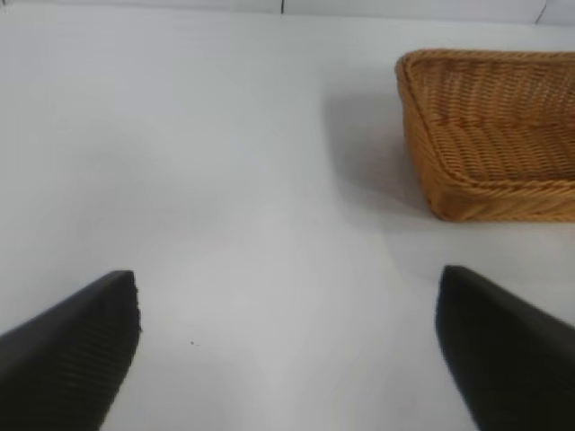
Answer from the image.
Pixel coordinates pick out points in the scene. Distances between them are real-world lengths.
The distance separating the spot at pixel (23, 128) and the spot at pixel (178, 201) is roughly 19 centimetres.
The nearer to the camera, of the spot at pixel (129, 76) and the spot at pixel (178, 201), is the spot at pixel (178, 201).
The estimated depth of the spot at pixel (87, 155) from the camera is 48 centimetres.
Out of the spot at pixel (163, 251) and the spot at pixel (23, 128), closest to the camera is the spot at pixel (163, 251).
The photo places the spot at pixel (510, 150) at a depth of 53 centimetres.
